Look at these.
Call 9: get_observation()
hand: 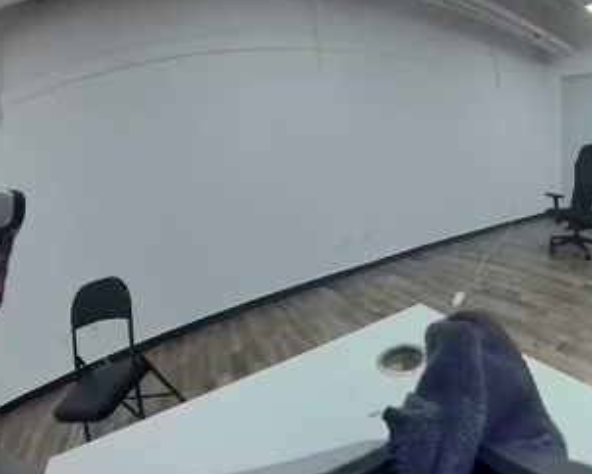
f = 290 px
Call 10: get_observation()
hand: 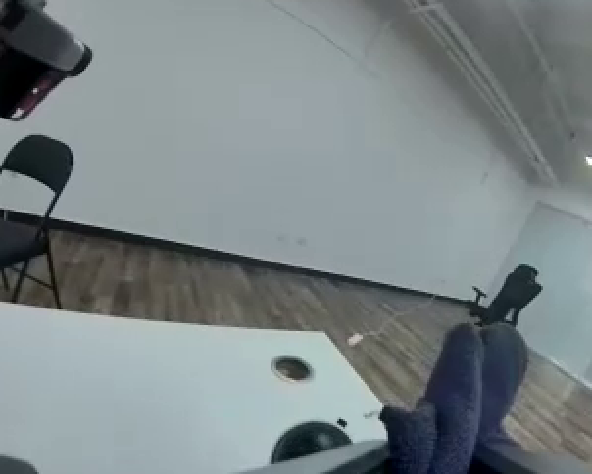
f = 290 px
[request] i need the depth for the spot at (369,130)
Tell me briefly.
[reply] 2.91 m, roughly.
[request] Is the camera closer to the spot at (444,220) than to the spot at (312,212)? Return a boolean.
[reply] False
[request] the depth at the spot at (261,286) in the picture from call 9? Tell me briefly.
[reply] It's about 2.77 m away.
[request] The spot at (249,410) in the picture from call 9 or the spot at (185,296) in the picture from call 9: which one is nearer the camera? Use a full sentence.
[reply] I'd say the spot at (249,410) in the picture from call 9.
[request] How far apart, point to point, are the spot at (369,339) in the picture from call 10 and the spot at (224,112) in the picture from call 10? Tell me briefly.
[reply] The distance is about 2.14 m.
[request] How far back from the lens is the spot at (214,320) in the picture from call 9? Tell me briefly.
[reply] Depth: 2.70 m.
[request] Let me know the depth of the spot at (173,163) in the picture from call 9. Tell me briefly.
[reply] Somewhere near 2.51 m.
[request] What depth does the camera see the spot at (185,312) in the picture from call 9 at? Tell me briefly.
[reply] 2.64 m, roughly.
